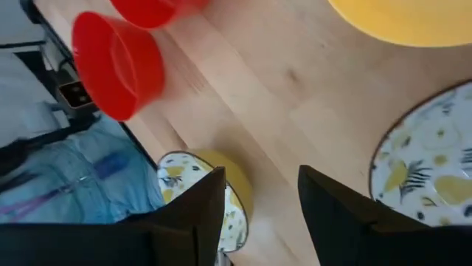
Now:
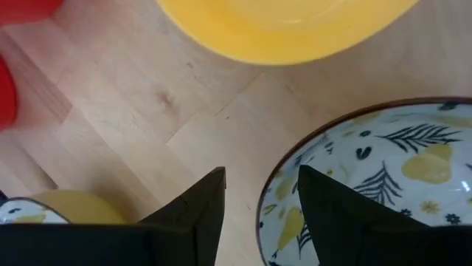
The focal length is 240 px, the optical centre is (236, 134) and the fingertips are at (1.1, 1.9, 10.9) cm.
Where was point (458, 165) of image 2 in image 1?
out of view
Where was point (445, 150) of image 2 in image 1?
out of view
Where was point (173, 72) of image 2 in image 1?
[304, 52]
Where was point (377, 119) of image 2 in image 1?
out of view
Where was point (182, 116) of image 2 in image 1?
[308, 90]
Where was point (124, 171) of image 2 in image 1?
[245, 137]
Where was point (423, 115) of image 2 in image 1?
out of view
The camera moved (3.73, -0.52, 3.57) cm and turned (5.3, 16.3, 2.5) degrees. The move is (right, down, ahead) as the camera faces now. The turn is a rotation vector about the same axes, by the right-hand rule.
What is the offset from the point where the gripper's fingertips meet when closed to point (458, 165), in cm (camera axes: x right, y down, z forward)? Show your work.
Same point in image 1: out of view, so can't triangulate
Estimated depth ≈ 11.7 cm
Right of the camera ≈ 11.0 cm
Down from the camera ≈ 1.5 cm
From the fingertips = (right, down, depth) − fingertips = (11.0, 1.5, 11.7) − (1.1, 1.9, 10.9) = (9.9, -0.4, 0.8) cm
Between the fingers? no
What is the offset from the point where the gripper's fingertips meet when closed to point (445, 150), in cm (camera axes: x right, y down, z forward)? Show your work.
Same point in image 1: out of view, so can't triangulate
Estimated depth ≈ 11.7 cm
Right of the camera = (x − centre x) × depth ÷ focal length = (445 − 236) × 11.7 ÷ 240 = 10.2 cm
Down from the camera = (y − centre y) × depth ÷ focal length = (150 − 134) × 11.7 ÷ 240 = 0.8 cm
From the fingertips = (right, down, depth) − fingertips = (10.2, 0.8, 11.7) − (1.1, 1.9, 10.9) = (9.1, -1.1, 0.8) cm
Between the fingers? no
